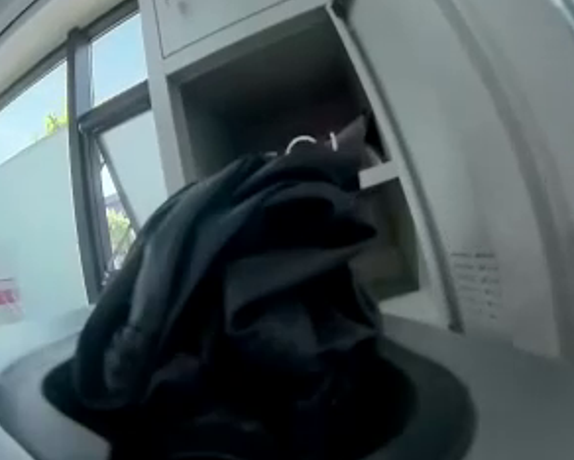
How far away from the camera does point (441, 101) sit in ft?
0.72

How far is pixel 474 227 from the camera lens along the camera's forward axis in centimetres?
24.3

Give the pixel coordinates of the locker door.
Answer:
[525, 40]

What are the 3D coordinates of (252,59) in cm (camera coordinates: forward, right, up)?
(37.3, -4.3, 24.0)

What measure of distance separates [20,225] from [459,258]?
2.12m

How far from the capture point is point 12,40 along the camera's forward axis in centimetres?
106.7

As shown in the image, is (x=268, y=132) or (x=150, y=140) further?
(x=150, y=140)

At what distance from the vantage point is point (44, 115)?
1379 millimetres

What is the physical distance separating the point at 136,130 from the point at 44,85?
0.96 meters

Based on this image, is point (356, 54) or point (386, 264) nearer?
point (356, 54)

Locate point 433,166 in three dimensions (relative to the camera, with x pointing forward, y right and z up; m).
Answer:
(0.271, 0.140, 0.055)

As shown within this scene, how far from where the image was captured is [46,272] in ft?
4.50

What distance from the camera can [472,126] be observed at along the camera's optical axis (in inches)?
7.74

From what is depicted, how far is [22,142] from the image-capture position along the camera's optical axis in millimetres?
1433

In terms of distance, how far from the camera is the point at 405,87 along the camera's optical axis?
25.9cm

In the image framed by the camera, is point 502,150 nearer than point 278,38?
Yes

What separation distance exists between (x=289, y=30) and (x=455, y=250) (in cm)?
32.3

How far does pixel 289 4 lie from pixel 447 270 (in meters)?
0.36
